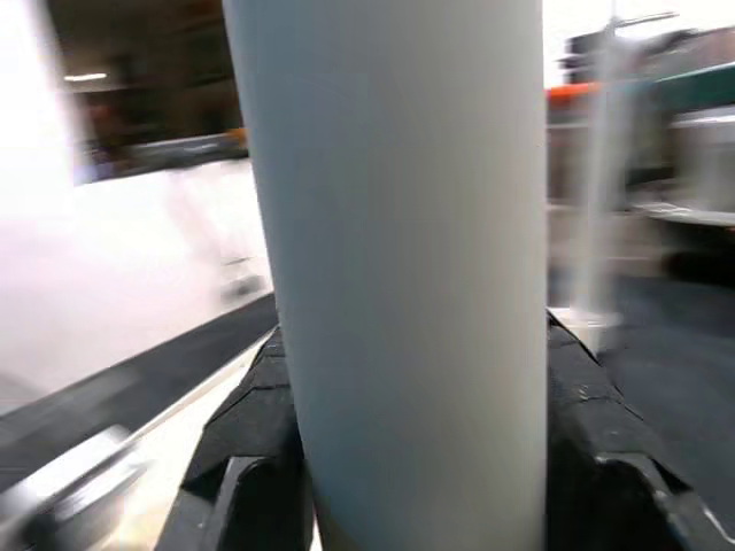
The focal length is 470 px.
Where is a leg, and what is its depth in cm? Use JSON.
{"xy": [402, 263], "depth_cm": 5.5}
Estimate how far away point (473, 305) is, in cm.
5.6
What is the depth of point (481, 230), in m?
0.057
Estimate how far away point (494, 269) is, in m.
0.058
